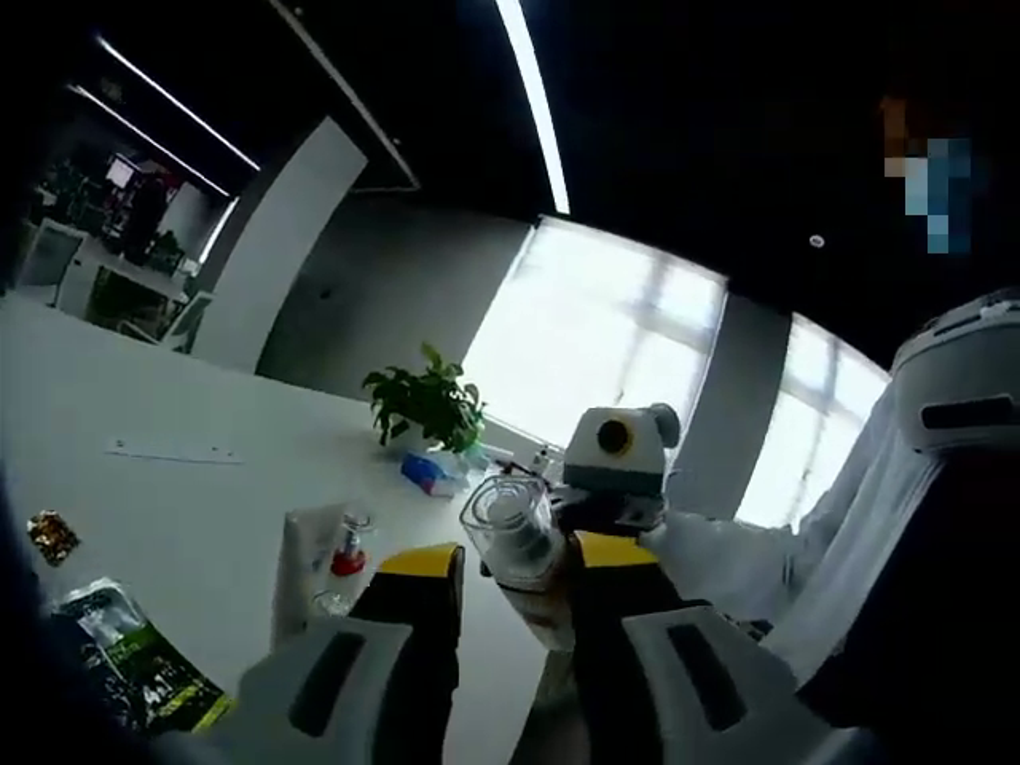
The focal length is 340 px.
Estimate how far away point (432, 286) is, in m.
2.858
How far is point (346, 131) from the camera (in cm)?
221.8
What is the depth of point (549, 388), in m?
2.555
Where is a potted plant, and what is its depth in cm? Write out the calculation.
Location: (426, 407)
Endpoints: (381, 432), (461, 386)
Span in the image = sqrt((461 - 381)^2 + (432 - 386)^2) = 92 px
Actual span: about 29.2 cm
Depth = focal length * actual span / span in the image = 340 * 29.2 / 92 = 107.9 cm
